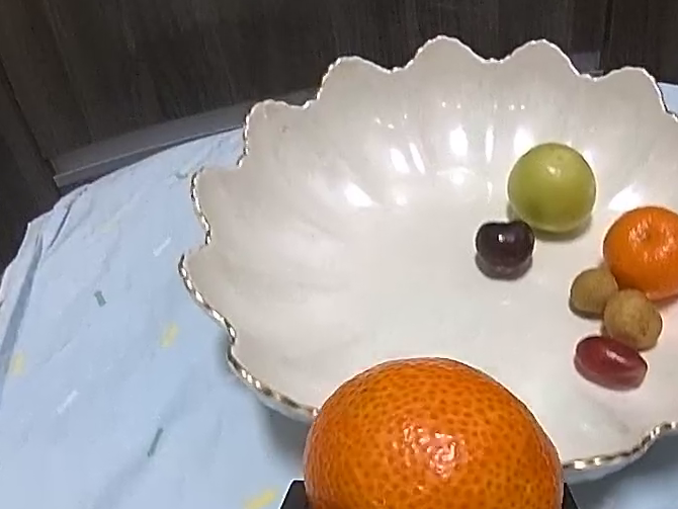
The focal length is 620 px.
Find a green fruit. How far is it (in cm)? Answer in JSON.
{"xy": [549, 187], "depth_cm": 31.1}
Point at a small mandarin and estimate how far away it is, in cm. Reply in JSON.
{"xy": [651, 253], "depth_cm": 28.0}
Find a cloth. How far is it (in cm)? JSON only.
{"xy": [102, 443], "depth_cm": 26.8}
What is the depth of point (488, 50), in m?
0.56
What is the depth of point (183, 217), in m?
0.37
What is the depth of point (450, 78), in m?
0.36
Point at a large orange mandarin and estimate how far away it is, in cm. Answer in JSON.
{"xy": [433, 479], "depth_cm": 8.9}
